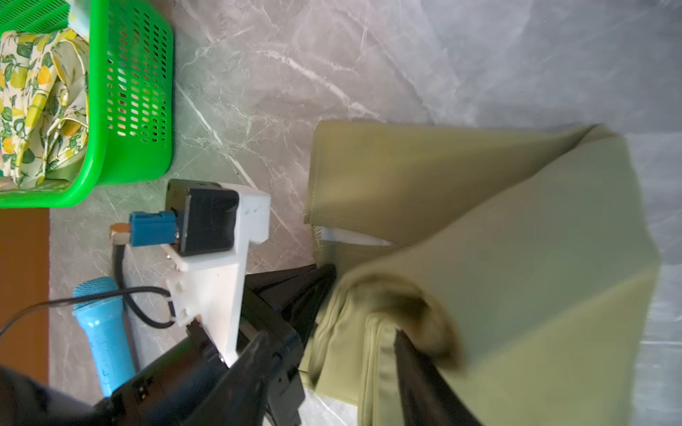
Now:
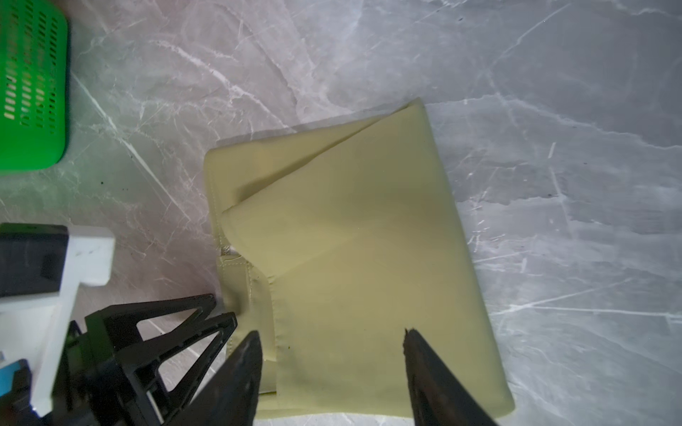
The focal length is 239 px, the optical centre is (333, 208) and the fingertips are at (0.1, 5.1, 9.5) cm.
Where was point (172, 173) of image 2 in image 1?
[281, 194]
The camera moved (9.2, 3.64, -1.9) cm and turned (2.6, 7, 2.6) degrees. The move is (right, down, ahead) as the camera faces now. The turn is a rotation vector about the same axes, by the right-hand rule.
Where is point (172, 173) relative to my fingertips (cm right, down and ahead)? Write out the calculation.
Same point in image 1: (281, 194)
Lens distortion: small
With the camera's turn undone = (281, 194) rotated by (-2.6, -7, -2.6) degrees = (249, 208)
Shift in x = 249 - 172 = 77 px
Pixels from centre = 249 - 333 = -84 px
Depth = (focal length × move right - pixels from centre × move ahead) / shift = (239 × 9.2 - (-84) × (-1.9)) / 77 = (2198.8 - 159.6) / 77 = 2039.2 / 77 = 26.5 cm
Right of the camera ≈ -17.9 cm
Down from the camera ≈ -3.6 cm
Offset = (right, down, depth) - fingertips = (-17.9, -3.6, 26.5) - (0.1, 5.1, 9.5) = (-18.0, -8.7, 17.0) cm
Between the fingers? no
